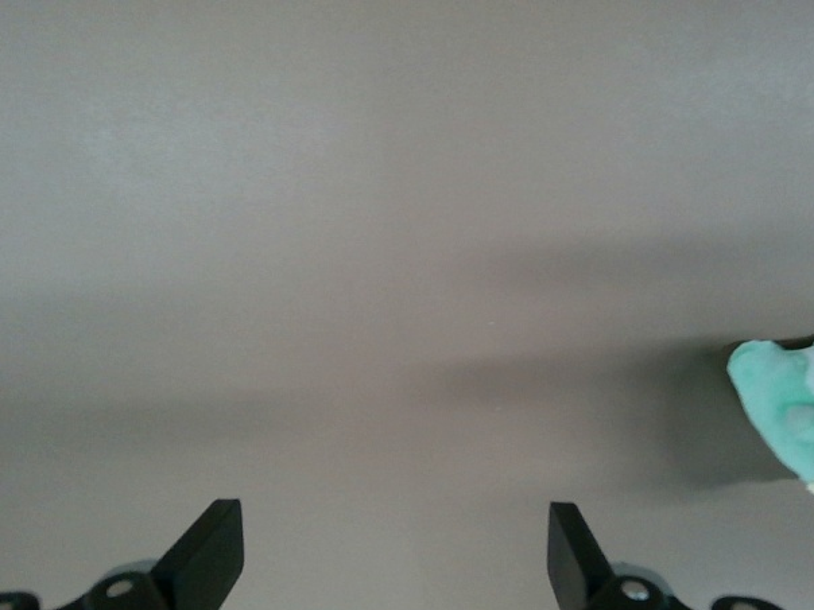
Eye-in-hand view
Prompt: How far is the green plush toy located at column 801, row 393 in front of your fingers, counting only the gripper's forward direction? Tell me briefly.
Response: Estimated 6.5 inches.

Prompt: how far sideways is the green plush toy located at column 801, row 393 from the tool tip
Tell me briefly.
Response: 9.7 inches to the right, more or less.

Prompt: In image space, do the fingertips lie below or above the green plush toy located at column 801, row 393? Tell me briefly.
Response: The fingertips appear below the green plush toy located at column 801, row 393 in the picture.

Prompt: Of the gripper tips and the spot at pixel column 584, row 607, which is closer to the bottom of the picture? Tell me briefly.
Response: The spot at pixel column 584, row 607 is closer to the bottom edge than the gripper tips.

